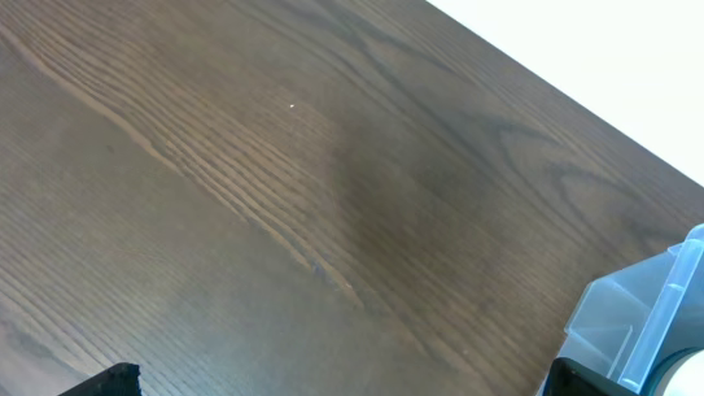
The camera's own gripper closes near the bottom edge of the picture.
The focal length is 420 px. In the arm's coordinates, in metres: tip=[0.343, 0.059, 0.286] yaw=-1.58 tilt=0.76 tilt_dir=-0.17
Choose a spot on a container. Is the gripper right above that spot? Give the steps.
Container: pixel (664, 307)
Where the gripper would land: (282, 367)
Error right in the picture ≈ 0.256 m
Error up in the picture ≈ 0.042 m
Picture right, in the arm's axes = (cos(yaw), sin(yaw)) = (cos(-1.58), sin(-1.58)) = (-0.009, -1.000)
Picture up, in the arm's axes = (-sin(yaw), cos(yaw)) = (1.000, -0.009)
Move = error right × picture right + error up × picture up = 0.256 × (-0.009, -1.000) + 0.042 × (1.000, -0.009) = (0.040, -0.256) m
Goal = tip + move = (0.343, 0.059) + (0.040, -0.256) = (0.383, -0.197) m
Distance to move = √(0.040² + (-0.256)²) = 0.259 m
Lined up (within 0.02 m)? 0.259 ≥ 0.02, so no
